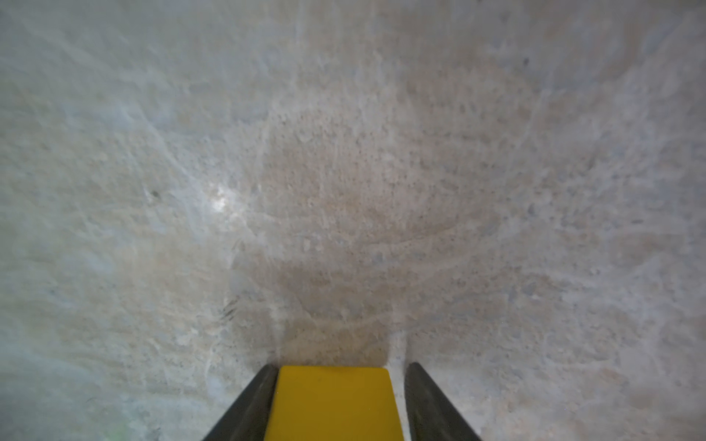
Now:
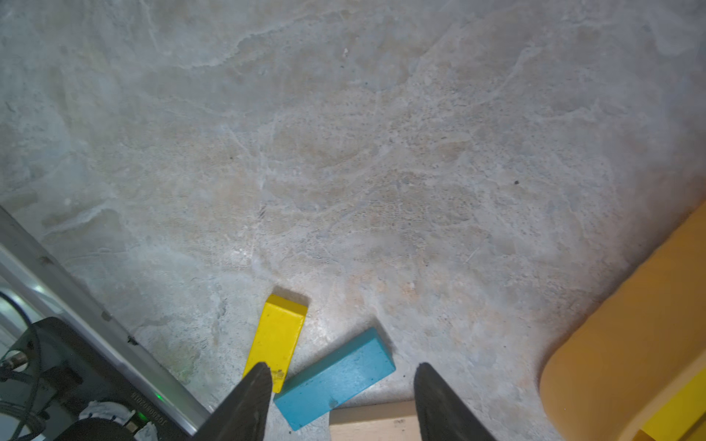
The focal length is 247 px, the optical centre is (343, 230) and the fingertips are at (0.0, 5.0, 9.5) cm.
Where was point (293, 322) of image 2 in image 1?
out of view
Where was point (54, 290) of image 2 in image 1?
out of view
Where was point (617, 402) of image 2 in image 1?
out of view
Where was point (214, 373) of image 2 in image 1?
out of view
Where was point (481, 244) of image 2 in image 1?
[607, 392]
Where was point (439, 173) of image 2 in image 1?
[596, 284]
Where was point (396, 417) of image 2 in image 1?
out of view
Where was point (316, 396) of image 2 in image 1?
out of view
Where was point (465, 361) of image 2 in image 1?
out of view
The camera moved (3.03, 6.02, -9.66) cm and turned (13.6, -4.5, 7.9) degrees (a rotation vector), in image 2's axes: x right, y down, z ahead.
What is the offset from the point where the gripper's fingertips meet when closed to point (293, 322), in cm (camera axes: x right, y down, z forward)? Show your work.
Match in image 1: out of view, so can't triangulate
Estimated depth ~ 16.7 cm
Right of the camera ~ -3.3 cm
Down from the camera ~ 5.8 cm
From the fingertips = (right, down, depth) - fingertips = (-3.3, 5.8, 16.7) - (0.0, 5.0, 9.5) = (-3.3, 0.8, 7.2) cm
Between the fingers? no
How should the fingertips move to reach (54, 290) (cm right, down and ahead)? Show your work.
Match in image 1: out of view, so can't triangulate
Estimated depth ~ 17.4 cm
Right of the camera ~ -20.4 cm
Down from the camera ~ 3.9 cm
From the fingertips = (right, down, depth) - fingertips = (-20.4, 3.9, 17.4) - (0.0, 5.0, 9.5) = (-20.4, -1.1, 7.9) cm
Between the fingers? no
